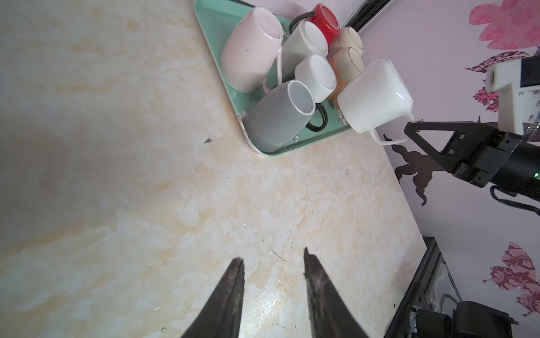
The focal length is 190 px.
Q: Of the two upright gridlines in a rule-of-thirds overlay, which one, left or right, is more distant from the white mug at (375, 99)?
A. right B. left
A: B. left
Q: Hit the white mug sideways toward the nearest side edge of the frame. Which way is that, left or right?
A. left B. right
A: B. right
